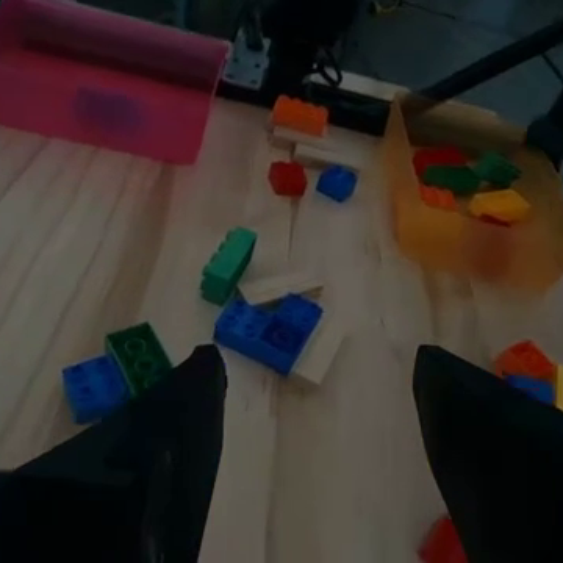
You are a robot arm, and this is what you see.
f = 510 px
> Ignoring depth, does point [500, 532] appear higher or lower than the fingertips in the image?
In the image, point [500, 532] appears lower than the fingertips.
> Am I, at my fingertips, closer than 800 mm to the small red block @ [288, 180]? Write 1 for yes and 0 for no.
1
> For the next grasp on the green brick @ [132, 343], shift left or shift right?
Left for the green brick @ [132, 343].
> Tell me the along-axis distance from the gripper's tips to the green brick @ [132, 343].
210 mm in the pointing direction.
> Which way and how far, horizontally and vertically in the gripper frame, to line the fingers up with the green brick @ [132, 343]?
Go 110 mm left and 97 mm down.
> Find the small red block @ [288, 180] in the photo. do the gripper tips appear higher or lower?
The gripper tips are lower in the photo.
